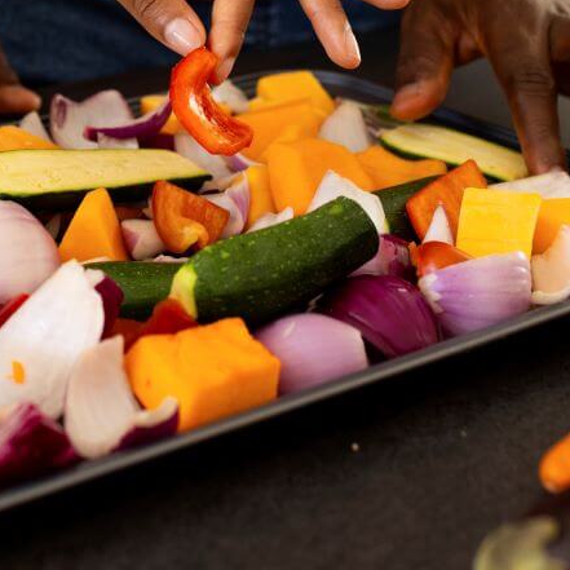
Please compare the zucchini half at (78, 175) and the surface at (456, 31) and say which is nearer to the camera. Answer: the zucchini half at (78, 175)
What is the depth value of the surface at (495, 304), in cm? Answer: 75 cm
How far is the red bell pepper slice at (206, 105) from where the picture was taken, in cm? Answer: 82 cm
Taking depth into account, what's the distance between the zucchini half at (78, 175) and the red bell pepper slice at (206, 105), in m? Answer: 0.06 m
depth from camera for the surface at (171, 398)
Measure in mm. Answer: 672 mm
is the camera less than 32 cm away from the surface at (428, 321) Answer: no
